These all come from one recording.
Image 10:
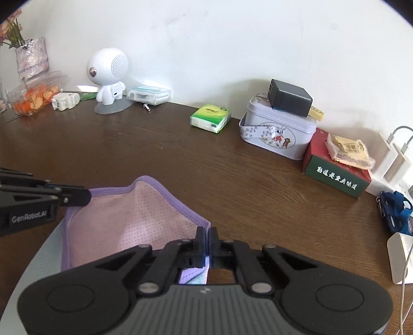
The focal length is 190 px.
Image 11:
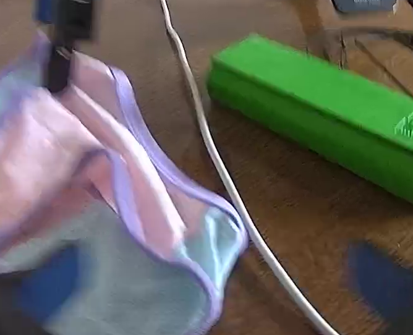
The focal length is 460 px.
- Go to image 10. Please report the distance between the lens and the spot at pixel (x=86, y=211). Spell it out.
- eighteen centimetres
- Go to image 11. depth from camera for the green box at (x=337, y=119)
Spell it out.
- twenty-three centimetres
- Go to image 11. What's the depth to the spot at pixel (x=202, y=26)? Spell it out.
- thirty-nine centimetres
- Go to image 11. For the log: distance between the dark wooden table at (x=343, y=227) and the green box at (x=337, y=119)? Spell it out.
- six centimetres
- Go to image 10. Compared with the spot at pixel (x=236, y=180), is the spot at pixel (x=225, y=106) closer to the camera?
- no
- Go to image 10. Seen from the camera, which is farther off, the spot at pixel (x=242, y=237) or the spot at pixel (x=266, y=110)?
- the spot at pixel (x=266, y=110)
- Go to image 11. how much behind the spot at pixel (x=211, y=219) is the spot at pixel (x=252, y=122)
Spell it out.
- seven centimetres
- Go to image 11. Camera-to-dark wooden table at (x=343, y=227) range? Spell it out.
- twenty-one centimetres
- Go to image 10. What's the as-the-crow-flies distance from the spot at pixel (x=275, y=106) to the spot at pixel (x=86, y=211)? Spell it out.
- twenty-seven centimetres
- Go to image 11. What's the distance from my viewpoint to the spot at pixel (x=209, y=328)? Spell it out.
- eighteen centimetres
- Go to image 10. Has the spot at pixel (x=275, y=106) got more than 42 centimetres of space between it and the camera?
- no
